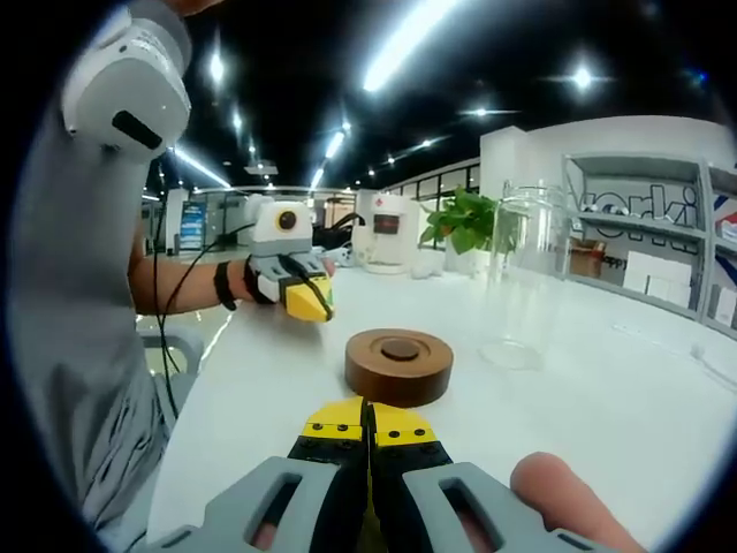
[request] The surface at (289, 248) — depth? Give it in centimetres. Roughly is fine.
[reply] 28
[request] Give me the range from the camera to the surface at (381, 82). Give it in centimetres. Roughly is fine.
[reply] 192
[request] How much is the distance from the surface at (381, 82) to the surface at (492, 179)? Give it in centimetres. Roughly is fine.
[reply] 199
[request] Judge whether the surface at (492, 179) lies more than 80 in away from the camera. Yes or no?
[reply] Yes
